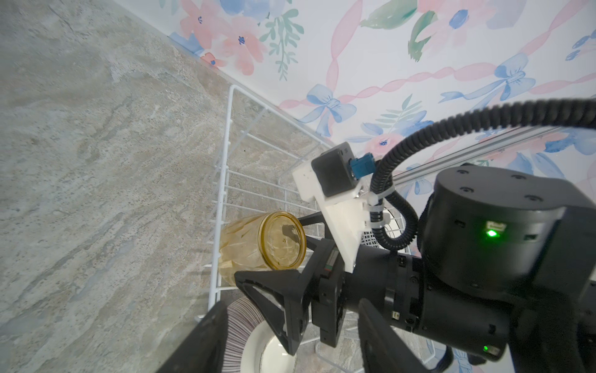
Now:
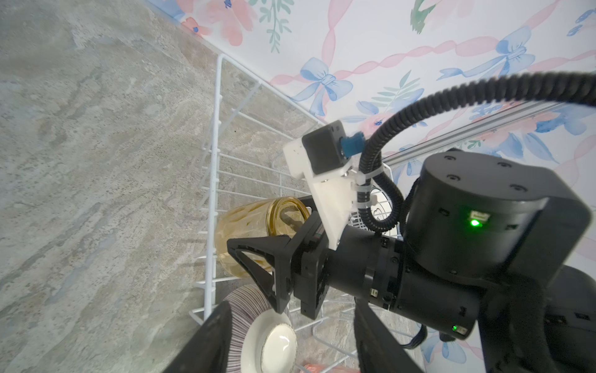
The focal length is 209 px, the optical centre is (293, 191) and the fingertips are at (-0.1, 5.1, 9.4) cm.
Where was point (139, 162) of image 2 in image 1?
[158, 178]
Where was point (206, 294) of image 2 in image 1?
[210, 299]
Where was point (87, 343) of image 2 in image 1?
[102, 340]
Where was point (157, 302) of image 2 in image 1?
[166, 306]
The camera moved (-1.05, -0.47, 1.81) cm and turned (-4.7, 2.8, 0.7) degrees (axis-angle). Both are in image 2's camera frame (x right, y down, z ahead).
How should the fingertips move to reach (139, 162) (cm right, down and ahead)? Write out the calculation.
In image 1: (158, 178)
Lens distortion: small
Without the rotation = (158, 178) rotated by (4.7, -2.8, -0.7) degrees = (142, 162)
Parallax in x = 142 − 139 = 3 px, too small to triangulate
Estimated depth ≈ 23.5 cm
Right of the camera ≈ -17.3 cm
Down from the camera ≈ -3.0 cm
Offset = (right, down, depth) − fingertips = (-17.3, -3.0, 23.5) − (-0.1, 5.1, 9.4) = (-17.2, -8.1, 14.1) cm
Between the fingers? no
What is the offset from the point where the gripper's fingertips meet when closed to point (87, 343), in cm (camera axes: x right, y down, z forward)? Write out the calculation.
In image 1: (102, 340)
Lens distortion: small
Without the rotation = (102, 340) rotated by (4.7, -2.8, -0.7) degrees = (95, 324)
Parallax in y = 324 − 343 = -19 px
Pixels from centre = 324 − 191 = 133 px
Depth = (focal length × move down − pixels from centre × move ahead) / parallax = (209 × (-0.47) − 133 × 1.81) / (-19) = (-98.23 − 240.73) / (-19) = -338.96 / (-19) = 17.8 cm
Right of the camera ≈ -17.6 cm
Down from the camera ≈ 12.1 cm
Offset = (right, down, depth) − fingertips = (-17.6, 12.1, 17.8) − (-0.1, 5.1, 9.4) = (-17.5, 7.0, 8.4) cm
Between the fingers? no
